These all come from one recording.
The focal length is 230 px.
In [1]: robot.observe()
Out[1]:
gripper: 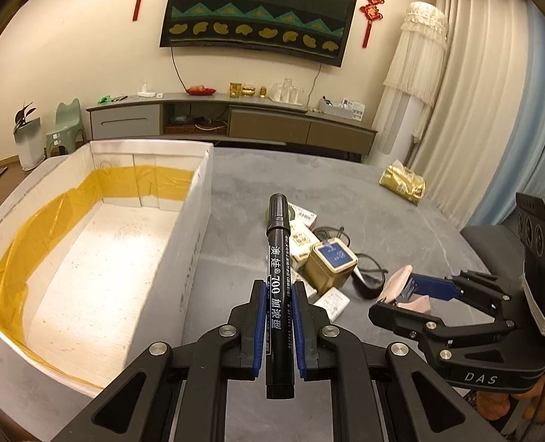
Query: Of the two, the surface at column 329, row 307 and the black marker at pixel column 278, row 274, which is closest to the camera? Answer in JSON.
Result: {"answer": "black marker at pixel column 278, row 274"}
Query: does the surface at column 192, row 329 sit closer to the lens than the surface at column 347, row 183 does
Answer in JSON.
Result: {"answer": true}
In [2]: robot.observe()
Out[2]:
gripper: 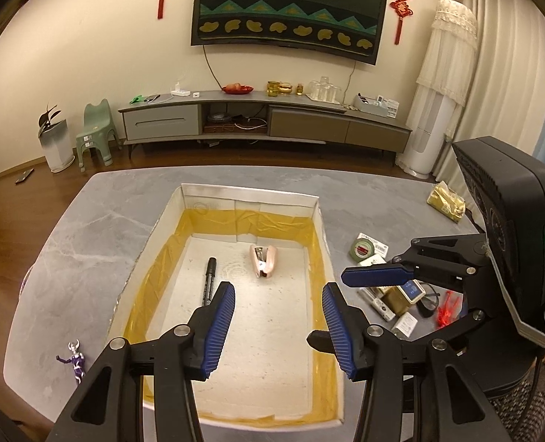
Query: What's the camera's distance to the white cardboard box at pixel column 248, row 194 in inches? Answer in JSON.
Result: {"answer_in": 13.5}
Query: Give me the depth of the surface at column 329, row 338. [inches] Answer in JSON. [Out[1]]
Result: {"answer_in": 2.9}
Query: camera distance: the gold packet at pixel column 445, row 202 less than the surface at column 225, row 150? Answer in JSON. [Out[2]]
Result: {"answer": true}
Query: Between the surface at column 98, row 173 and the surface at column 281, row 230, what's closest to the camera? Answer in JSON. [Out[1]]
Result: {"answer": "surface at column 281, row 230"}
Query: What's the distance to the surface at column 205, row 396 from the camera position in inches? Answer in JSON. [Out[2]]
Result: {"answer_in": 8.5}
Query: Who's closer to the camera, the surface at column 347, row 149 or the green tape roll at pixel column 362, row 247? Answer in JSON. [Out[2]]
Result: {"answer": "green tape roll at pixel column 362, row 247"}
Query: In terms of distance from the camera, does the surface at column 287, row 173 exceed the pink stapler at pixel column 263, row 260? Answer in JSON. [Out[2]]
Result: {"answer": true}
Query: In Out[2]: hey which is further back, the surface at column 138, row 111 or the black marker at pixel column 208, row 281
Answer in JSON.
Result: {"answer": "surface at column 138, row 111"}
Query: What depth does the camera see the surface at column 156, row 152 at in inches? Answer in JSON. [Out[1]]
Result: {"answer_in": 11.3}
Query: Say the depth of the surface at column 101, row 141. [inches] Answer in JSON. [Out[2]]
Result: {"answer_in": 52.7}
